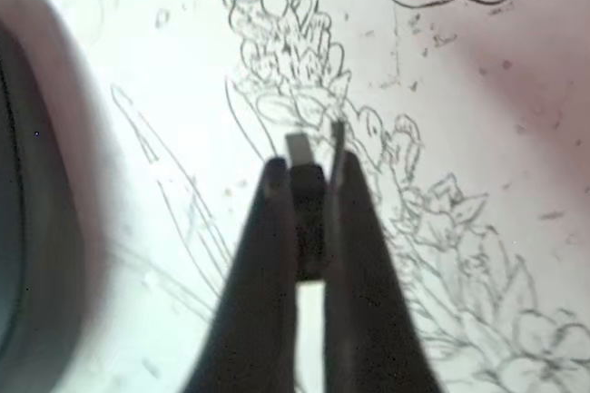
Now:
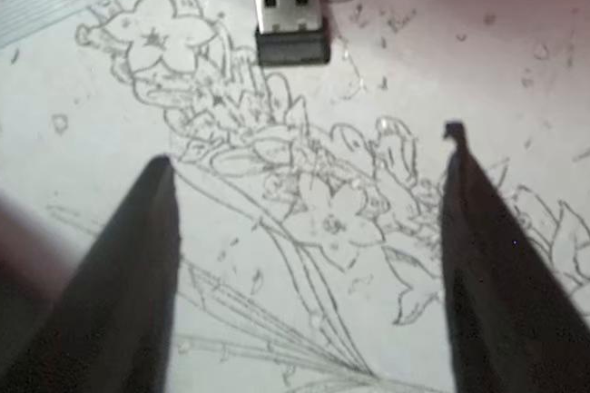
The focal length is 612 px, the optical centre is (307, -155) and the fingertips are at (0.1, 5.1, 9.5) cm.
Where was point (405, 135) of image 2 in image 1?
[415, 138]
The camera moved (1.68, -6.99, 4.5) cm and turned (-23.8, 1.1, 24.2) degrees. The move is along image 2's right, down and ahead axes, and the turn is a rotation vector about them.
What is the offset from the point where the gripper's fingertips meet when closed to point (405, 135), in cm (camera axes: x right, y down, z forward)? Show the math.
Same point in image 1: (415, 138)
Lens distortion: small
With the camera's turn undone = (415, 138) rotated by (23.8, -1.1, -24.2) degrees = (445, -189)
Parallax in y = -189 - 135 = -324 px
Pixels from centre = -189 - (-155) = -34 px
Depth = (focal length · move down - pixels from centre · move ahead) / parallax = (612 · (-6.99) - (-34) · 4.5) / (-324) = (-4277.88 - (-153)) / (-324) = -4124.88 / (-324) = 12.7 cm
Right of the camera ≈ 2.0 cm
Down from the camera ≈ 5.6 cm
From the fingertips = (right, down, depth) - fingertips = (2.0, 5.6, 12.7) - (0.1, 5.1, 9.5) = (1.9, 0.5, 3.2) cm
Between the fingers? no
